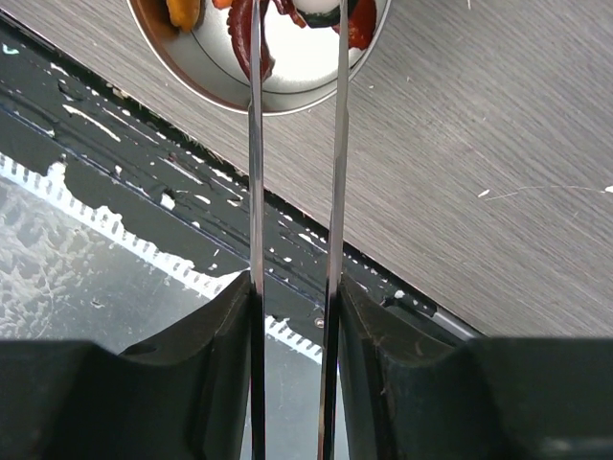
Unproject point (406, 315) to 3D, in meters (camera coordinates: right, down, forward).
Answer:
(0.093, 0.072, 0.332)

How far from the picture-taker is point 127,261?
362mm

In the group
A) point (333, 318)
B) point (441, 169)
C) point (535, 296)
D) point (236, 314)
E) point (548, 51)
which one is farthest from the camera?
point (535, 296)

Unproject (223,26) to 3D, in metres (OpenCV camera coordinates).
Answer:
(-0.050, -0.133, 0.239)

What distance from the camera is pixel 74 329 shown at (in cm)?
43.2

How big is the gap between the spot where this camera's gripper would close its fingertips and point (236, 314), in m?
0.054

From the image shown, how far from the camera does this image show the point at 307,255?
0.324 meters

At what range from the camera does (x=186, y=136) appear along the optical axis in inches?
11.39

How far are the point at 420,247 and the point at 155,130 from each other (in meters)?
0.228

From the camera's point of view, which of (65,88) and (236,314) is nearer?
(236,314)

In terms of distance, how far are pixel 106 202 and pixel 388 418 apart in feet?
1.095

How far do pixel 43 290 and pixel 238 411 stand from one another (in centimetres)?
41.1

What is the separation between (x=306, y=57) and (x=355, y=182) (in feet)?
0.306

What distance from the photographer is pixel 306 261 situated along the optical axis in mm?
328

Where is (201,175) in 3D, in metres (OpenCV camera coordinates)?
(-0.080, -0.047, 0.303)

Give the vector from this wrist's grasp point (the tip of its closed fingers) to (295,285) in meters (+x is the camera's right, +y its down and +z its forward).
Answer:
(-0.003, 0.028, 0.193)

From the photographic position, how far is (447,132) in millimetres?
253

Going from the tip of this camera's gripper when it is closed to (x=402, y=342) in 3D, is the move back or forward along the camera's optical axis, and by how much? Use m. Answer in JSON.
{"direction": "back", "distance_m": 0.071}

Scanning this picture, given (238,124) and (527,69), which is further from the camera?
(238,124)

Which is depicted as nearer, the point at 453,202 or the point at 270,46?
the point at 270,46

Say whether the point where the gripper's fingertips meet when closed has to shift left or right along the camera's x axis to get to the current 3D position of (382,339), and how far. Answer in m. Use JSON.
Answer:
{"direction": "right", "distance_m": 0.020}

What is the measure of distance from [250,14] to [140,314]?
314 millimetres

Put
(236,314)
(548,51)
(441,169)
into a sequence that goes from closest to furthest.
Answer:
(236,314)
(548,51)
(441,169)

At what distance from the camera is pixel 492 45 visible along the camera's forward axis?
0.222 m

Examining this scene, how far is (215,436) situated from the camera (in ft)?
0.235

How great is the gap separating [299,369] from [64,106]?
324 millimetres

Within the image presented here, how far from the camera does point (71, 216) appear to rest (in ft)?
1.134
